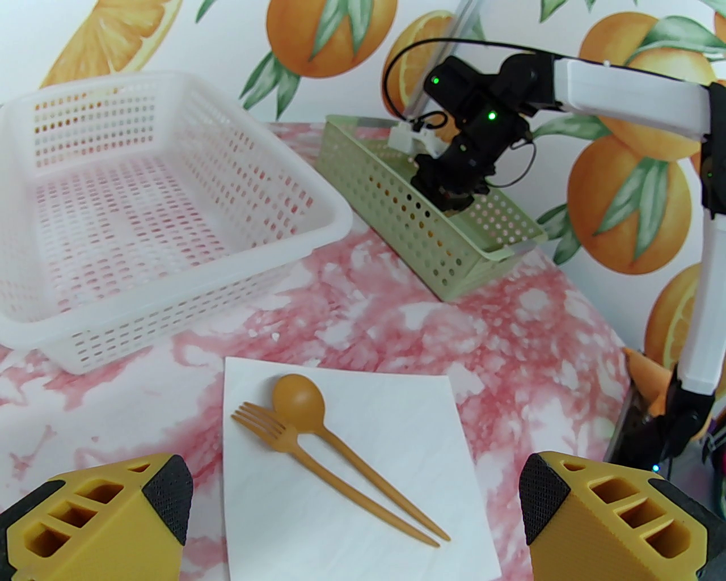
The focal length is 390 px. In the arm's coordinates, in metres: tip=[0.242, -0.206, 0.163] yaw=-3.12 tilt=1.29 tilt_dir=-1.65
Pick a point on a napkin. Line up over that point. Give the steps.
Napkin: at (291, 527)
Spot straight below the gripper: (252, 539)
Gap right in the picture ≈ 0.025 m
Gap up in the picture ≈ 0.011 m
Picture right, in the arm's axes = (cos(yaw), sin(yaw)) = (cos(-3.12), sin(-3.12)) = (-1.000, -0.022)
Picture up, in the arm's axes = (-sin(yaw), cos(yaw)) = (0.022, -1.000)
Move = gap right * picture right + gap up * picture up = 0.025 * (-1.000, -0.022) + 0.011 * (0.022, -1.000) = (-0.025, -0.012) m
New position = tip + move = (0.242, -0.206) + (-0.025, -0.012) = (0.217, -0.218) m
Distance to move = sqrt((-0.025)^2 + (-0.012)^2) = 0.028 m
Lined up before the move (within 0.02 m)? 0.028 >= 0.02, so no
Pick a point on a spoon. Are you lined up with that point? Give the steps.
Spoon: at (298, 400)
Spot straight below the gripper: (252, 539)
Gap right in the picture ≈ 0.022 m
Gap up in the picture ≈ 0.099 m
Picture right, in the arm's axes = (cos(yaw), sin(yaw)) = (cos(-3.12), sin(-3.12)) = (-1.000, -0.022)
Picture up, in the arm's axes = (-sin(yaw), cos(yaw)) = (0.022, -1.000)
Move = gap right * picture right + gap up * picture up = 0.022 * (-1.000, -0.022) + 0.099 * (0.022, -1.000) = (-0.020, -0.099) m
New position = tip + move = (0.242, -0.206) + (-0.020, -0.099) = (0.222, -0.305) m
Distance to move = sqrt((-0.020)^2 + (-0.099)^2) = 0.101 m
Lined up (within 0.02 m)? 0.101 >= 0.02, so no
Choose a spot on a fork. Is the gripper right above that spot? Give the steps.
Fork: at (263, 422)
Spot straight below the gripper: (252, 539)
Gap right in the picture ≈ 0.001 m
Gap up in the picture ≈ 0.081 m
Picture right, in the arm's axes = (cos(yaw), sin(yaw)) = (cos(-3.12), sin(-3.12)) = (-1.000, -0.022)
Picture up, in the arm's axes = (-sin(yaw), cos(yaw)) = (0.022, -1.000)
Move = gap right * picture right + gap up * picture up = 0.001 * (-1.000, -0.022) + 0.081 * (0.022, -1.000) = (0.001, -0.081) m
New position = tip + move = (0.242, -0.206) + (0.001, -0.081) = (0.243, -0.287) m
Distance to move = sqrt(0.001^2 + (-0.081)^2) = 0.081 m
Lined up (within 0.02 m)? 0.081 >= 0.02, so no
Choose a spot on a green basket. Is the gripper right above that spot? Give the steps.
Green basket: at (457, 253)
Spot straight below the gripper: (252, 539)
Gap right in the picture ≈ 0.165 m
Gap up in the picture ≈ 0.264 m
Picture right, in the arm's axes = (cos(yaw), sin(yaw)) = (cos(-3.12), sin(-3.12)) = (-1.000, -0.022)
Picture up, in the arm's axes = (-sin(yaw), cos(yaw)) = (0.022, -1.000)
Move = gap right * picture right + gap up * picture up = 0.165 * (-1.000, -0.022) + 0.264 * (0.022, -1.000) = (-0.159, -0.268) m
New position = tip + move = (0.242, -0.206) + (-0.159, -0.268) = (0.083, -0.474) m
Distance to move = sqrt((-0.159)^2 + (-0.268)^2) = 0.312 m
Lined up (within 0.02 m)? 0.312 >= 0.02, so no
